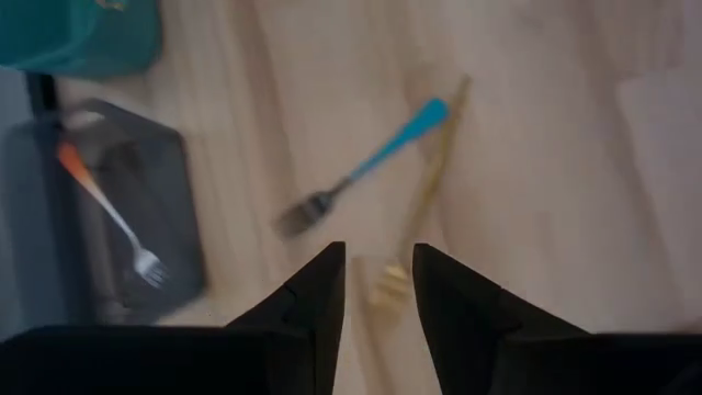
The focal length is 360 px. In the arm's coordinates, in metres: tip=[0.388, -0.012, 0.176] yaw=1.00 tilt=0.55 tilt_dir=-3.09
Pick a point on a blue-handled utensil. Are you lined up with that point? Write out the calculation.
Blue-handled utensil: pixel (305, 213)
Spot straight below the gripper: (444, 243)
Offset right in the picture: about -0.117 m
Offset up in the picture: about 0.026 m
Picture right, in the arm's axes = (cos(yaw), sin(yaw)) = (cos(1.00), sin(1.00)) = (0.540, 0.841)
Picture up, in the arm's axes = (-sin(yaw), cos(yaw)) = (-0.841, 0.540)
Move = offset right * picture right + offset up * picture up = -0.117 * (0.540, 0.841) + 0.026 * (-0.841, 0.540) = (-0.085, -0.084) m
New position = tip + move = (0.388, -0.012) + (-0.085, -0.084) = (0.303, -0.096) m
Distance to move = sqrt((-0.085)^2 + (-0.084)^2) = 0.120 m
Lined up (within 0.02 m)? 0.120 >= 0.02, so no
